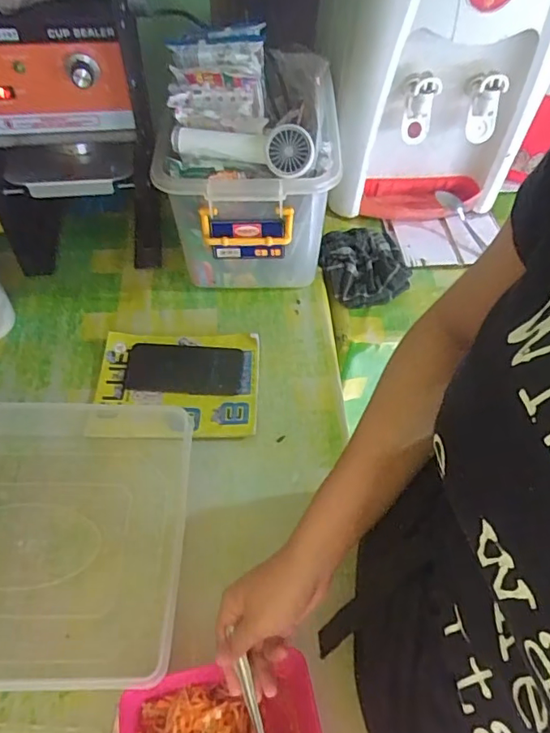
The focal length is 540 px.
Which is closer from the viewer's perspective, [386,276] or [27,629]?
[27,629]

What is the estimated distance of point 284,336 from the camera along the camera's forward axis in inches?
30.06

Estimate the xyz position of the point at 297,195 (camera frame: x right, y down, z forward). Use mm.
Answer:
(27, -208, 651)

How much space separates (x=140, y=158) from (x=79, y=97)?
142 millimetres

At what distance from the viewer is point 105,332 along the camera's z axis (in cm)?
78.4

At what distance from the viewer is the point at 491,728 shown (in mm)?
278

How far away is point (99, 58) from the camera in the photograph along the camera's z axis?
601 millimetres

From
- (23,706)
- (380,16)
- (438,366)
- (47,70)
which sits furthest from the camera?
(380,16)

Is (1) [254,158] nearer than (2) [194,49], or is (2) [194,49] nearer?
(1) [254,158]

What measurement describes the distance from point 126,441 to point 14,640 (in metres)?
0.232

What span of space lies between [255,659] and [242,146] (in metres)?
0.549

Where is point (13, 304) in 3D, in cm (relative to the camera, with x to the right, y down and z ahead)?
(-38.8, -9.2, 79.7)

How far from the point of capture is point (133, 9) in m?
0.697

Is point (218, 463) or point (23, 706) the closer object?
point (23, 706)

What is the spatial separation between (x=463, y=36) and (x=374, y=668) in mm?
777

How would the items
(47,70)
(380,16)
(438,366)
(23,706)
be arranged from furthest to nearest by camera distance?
(380,16)
(47,70)
(23,706)
(438,366)

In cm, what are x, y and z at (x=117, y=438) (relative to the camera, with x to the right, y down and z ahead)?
(-19.4, 8.8, 66.2)

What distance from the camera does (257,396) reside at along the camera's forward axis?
2.285ft

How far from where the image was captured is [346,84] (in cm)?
80.3

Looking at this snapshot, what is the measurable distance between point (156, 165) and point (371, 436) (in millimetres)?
429

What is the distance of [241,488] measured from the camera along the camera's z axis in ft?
2.093

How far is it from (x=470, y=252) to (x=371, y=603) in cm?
68.6

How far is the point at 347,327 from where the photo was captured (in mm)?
800
